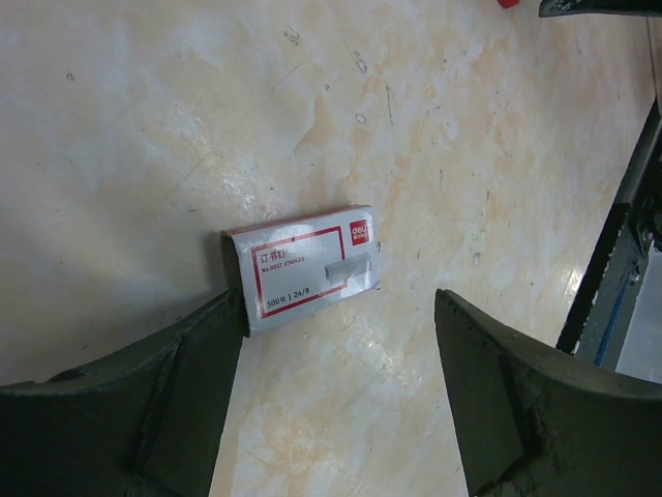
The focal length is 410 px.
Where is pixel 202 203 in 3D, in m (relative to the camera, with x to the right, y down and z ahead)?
(-0.047, -0.016, 0.142)

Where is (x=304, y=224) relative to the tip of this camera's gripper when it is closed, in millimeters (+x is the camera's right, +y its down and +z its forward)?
(-13, -29, 9)

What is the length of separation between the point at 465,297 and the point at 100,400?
23.2 centimetres

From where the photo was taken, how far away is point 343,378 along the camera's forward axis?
7.64 inches

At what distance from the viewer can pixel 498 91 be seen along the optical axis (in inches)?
10.52

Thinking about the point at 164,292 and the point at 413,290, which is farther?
the point at 413,290

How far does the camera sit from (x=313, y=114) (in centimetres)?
17.1

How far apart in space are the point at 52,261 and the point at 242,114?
7.9 cm

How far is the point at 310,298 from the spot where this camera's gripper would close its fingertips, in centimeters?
1.5

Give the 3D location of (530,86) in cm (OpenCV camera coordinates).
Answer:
(14.4, -12.0, 29.6)

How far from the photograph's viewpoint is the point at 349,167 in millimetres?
186

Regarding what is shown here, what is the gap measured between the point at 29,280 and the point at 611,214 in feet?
1.735

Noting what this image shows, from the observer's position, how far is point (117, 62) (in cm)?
12.1

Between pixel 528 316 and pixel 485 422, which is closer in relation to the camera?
pixel 485 422

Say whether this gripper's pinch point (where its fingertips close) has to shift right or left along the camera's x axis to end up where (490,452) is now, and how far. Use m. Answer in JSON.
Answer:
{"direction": "right", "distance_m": 0.035}

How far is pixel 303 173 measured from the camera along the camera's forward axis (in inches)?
6.68

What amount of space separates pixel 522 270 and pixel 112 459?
30.4cm

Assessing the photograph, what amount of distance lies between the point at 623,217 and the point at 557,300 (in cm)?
19.2

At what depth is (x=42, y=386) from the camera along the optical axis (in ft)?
0.216

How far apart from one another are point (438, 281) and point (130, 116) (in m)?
0.178

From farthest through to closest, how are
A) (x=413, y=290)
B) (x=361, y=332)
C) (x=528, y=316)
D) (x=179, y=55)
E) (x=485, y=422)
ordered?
(x=528, y=316) > (x=413, y=290) > (x=361, y=332) > (x=179, y=55) > (x=485, y=422)

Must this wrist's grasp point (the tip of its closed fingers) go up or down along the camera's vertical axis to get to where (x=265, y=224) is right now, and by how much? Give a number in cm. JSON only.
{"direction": "up", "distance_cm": 2.9}

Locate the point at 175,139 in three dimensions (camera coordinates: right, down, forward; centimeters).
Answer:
(-5.4, -3.7, 13.4)

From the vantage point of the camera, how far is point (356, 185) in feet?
0.622

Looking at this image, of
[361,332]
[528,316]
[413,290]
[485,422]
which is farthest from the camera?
[528,316]

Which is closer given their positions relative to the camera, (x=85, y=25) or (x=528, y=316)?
(x=85, y=25)

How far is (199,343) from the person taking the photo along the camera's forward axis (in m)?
0.105
